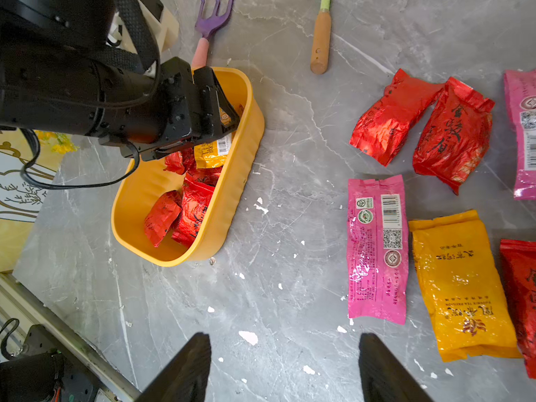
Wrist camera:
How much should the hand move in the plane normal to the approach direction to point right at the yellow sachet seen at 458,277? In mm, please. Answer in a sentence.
To center the yellow sachet seen at 458,277 on the tool axis, the gripper moves 147 millimetres to the right and 45 millimetres down.
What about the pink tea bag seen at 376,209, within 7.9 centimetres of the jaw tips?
no
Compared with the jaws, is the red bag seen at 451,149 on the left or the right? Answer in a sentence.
Aligning the TCP with the red bag seen at 451,149 requires a shift to the right.
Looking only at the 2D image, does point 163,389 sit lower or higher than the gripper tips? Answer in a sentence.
In the 2D image, point 163,389 appears lower than the gripper tips.
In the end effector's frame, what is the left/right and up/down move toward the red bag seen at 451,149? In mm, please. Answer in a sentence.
The sideways and vertical offset from the gripper's axis to the red bag seen at 451,149 is 159 millimetres to the right and 38 millimetres up.
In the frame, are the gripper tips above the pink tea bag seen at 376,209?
No.
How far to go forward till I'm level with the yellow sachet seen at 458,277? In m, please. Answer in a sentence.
Along where the gripper points, the separation between its tips and the yellow sachet seen at 458,277 is 0.091 metres.
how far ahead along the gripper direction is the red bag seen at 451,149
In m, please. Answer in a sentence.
The forward distance from the fingertips along the gripper's pointing direction to the red bag seen at 451,149 is 0.161 metres.
